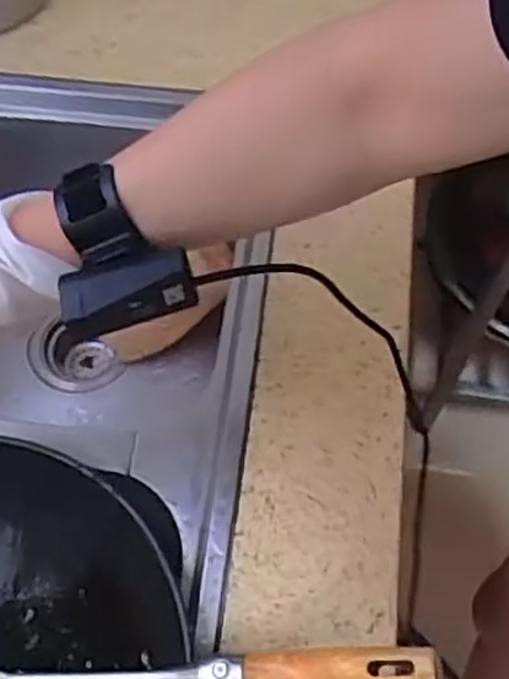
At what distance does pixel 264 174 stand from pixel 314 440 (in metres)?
0.234

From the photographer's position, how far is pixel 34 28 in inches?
30.98

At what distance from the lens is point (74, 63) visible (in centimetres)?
80.1

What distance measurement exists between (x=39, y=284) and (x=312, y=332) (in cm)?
25.2

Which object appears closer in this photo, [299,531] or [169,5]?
[299,531]

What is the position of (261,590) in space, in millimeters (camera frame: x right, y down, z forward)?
(5, 165, 536)

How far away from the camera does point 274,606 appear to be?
0.531 m

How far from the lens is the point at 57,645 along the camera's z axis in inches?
23.26

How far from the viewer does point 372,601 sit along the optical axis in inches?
20.94

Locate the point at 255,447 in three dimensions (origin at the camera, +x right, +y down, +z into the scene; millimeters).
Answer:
(1, 78, 582)

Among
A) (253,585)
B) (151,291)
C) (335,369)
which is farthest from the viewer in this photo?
(335,369)

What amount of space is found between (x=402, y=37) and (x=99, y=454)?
0.383m

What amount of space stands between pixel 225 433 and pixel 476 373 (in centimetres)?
84.7

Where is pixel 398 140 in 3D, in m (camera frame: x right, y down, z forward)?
(0.066, -0.092, 0.379)

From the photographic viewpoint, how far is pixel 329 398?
23.71 inches

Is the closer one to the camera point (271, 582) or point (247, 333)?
point (271, 582)

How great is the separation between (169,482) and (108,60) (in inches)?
16.81

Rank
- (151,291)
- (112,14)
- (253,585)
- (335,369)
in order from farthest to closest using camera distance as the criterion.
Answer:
(112,14), (335,369), (253,585), (151,291)

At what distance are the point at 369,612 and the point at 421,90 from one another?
33.4 cm

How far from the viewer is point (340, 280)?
2.131 feet

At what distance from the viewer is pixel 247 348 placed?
24.83 inches

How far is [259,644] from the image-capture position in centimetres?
52.2

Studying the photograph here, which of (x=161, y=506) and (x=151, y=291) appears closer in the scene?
(x=151, y=291)
